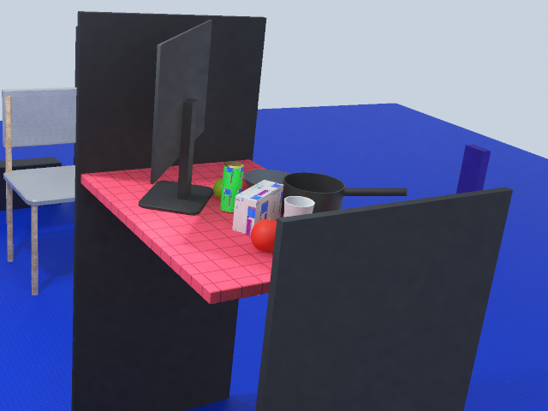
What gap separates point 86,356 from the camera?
2.484m

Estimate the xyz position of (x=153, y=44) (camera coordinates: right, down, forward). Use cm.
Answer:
(-34.9, -46.6, 223.6)

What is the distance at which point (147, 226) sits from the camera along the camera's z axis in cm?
193.5

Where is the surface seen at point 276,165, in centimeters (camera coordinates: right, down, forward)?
(2.2, -29.5, 570.4)

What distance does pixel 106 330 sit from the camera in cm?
249.0

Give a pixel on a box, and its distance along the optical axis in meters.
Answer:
(257, 205), 1.927 meters

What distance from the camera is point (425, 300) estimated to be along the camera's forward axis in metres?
1.639

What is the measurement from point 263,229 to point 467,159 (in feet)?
12.178

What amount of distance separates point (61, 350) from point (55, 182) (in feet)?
2.767

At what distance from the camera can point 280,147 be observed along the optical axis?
6.167 metres

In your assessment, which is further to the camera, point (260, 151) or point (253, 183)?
point (260, 151)

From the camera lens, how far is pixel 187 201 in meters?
2.101

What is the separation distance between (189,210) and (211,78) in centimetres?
52.6

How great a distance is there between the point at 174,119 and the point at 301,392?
791 millimetres

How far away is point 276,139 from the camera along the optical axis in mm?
6395

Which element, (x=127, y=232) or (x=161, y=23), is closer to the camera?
(x=161, y=23)

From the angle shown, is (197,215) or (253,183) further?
(253,183)

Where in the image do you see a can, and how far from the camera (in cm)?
[231, 185], 204.7 cm

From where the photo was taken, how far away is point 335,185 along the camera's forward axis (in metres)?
2.156
